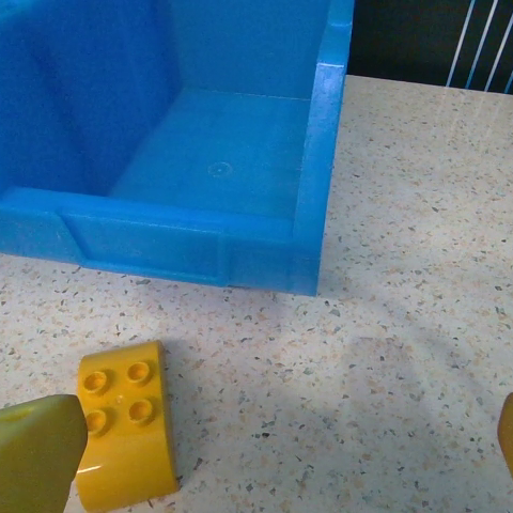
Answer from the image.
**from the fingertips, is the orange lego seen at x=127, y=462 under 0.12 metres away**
yep

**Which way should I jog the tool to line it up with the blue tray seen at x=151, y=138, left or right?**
left

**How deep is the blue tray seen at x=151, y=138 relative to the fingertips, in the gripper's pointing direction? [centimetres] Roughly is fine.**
25 centimetres

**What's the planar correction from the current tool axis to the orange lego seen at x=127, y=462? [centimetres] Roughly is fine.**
left: 6 centimetres, down: 5 centimetres

